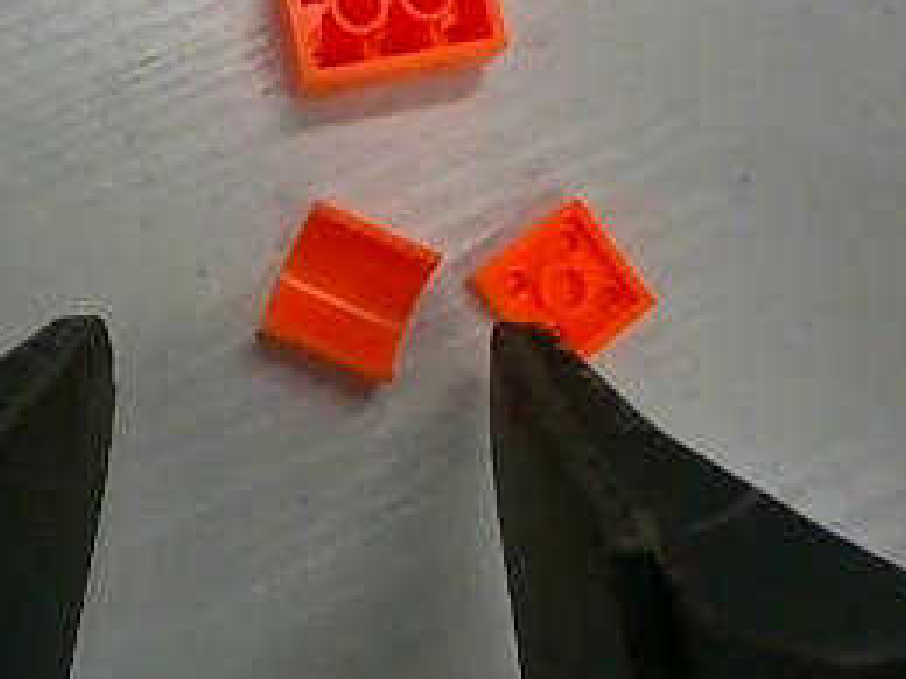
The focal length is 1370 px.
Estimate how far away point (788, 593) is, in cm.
7.6
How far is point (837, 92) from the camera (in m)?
0.172
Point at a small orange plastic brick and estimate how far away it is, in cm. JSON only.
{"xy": [561, 278], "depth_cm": 16.2}
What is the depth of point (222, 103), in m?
0.162
